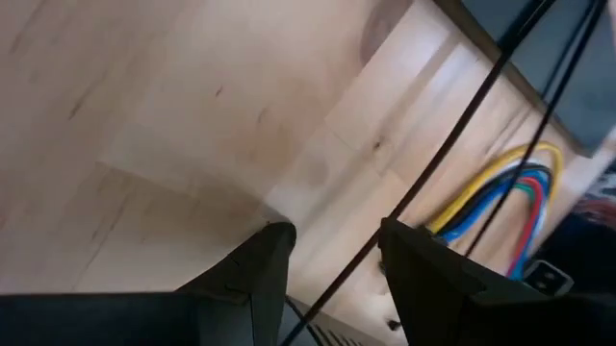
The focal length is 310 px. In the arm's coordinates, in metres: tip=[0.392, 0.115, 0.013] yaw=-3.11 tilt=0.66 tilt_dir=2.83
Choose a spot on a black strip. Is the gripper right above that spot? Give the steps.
Black strip: pixel (572, 66)
Going straight down, the gripper lands at: (328, 221)
Gap right in the picture ≈ 0.155 m
Gap up in the picture ≈ 0.036 m
Picture right, in the arm's axes = (cos(yaw), sin(yaw)) = (cos(-3.11), sin(-3.11)) = (-1.000, -0.032)
Picture up, in the arm's axes = (-sin(yaw), cos(yaw)) = (0.032, -1.000)
Move = gap right · picture right + gap up · picture up = 0.155 · (-1.000, -0.032) + 0.036 · (0.032, -1.000) = (-0.154, -0.041) m
Goal = tip + move = (0.392, 0.115) + (-0.154, -0.041) = (0.238, 0.074) m
Distance to move = √((-0.154)² + (-0.041)²) = 0.159 m
Lined up (within 0.02 m)? 0.159 ≥ 0.02, so no
